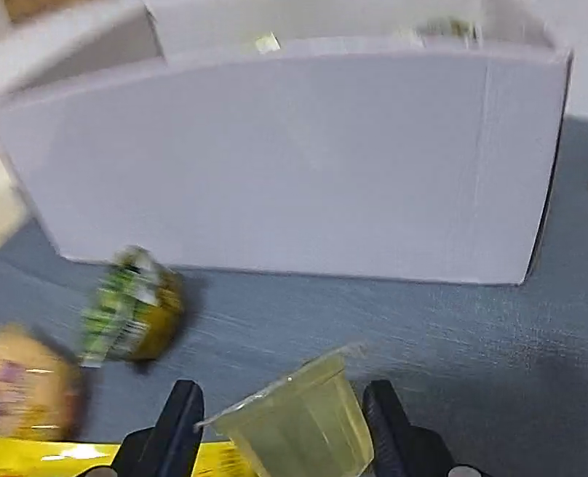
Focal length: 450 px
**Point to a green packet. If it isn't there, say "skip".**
134,307

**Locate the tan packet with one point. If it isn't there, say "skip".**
14,394

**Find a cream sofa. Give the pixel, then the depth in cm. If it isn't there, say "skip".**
skip

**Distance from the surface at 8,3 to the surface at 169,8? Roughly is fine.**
about 63 centimetres

